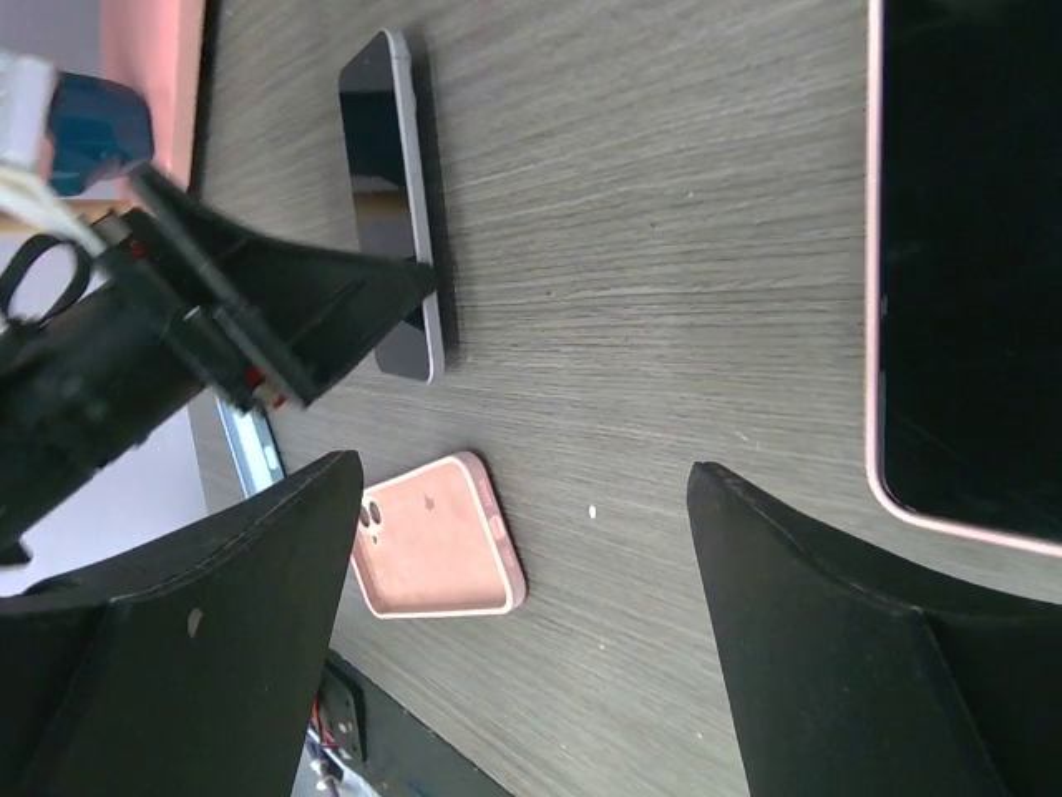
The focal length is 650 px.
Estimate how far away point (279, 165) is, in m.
0.423
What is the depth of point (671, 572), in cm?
25.0
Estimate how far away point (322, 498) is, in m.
0.125
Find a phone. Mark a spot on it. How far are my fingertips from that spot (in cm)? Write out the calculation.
Where the fingertips would meet: at (521, 476), depth: about 14.9 cm
Phone: at (433, 555), depth: about 37.3 cm
Forward = object depth - fingertip depth = 37.3 - 14.9 = 22.4 cm
Right of the fingertips: about -5.4 cm
Down from the fingertips: about 7.2 cm
Straight-line distance = sqrt(forward^2 + right^2 + down^2) = sqrt(22.4^2 + (-5.4)^2 + 7.2^2) = 24.1 cm
